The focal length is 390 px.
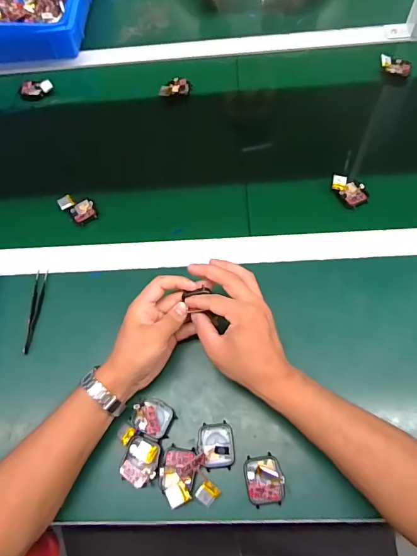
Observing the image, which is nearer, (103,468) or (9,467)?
(9,467)

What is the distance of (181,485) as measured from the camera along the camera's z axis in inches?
15.81

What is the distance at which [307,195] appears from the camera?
561 millimetres

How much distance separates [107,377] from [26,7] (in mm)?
698

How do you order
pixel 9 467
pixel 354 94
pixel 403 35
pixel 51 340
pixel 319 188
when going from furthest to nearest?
pixel 354 94, pixel 403 35, pixel 319 188, pixel 51 340, pixel 9 467

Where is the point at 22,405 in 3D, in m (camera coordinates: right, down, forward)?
(-0.223, 0.152, 0.466)

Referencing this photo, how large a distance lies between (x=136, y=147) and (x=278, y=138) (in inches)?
17.10

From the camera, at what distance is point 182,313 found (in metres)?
0.440

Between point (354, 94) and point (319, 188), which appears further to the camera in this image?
point (354, 94)

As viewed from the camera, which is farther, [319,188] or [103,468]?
[319,188]

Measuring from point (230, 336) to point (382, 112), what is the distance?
69.6 cm

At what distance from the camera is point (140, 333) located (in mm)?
412

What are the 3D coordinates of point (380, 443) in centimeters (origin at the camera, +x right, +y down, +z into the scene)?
(15.8, 15.1, 35.6)

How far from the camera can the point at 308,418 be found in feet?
1.228

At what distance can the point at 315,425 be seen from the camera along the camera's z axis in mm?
373

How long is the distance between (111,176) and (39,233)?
0.532m

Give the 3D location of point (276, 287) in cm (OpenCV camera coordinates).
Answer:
(8.7, 1.2, 49.2)

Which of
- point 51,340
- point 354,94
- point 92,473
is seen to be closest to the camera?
point 92,473

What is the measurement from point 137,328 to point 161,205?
0.208m

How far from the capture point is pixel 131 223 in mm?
566

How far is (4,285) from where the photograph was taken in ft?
1.708

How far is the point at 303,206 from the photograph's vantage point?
1.831ft

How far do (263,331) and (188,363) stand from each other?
0.120 metres
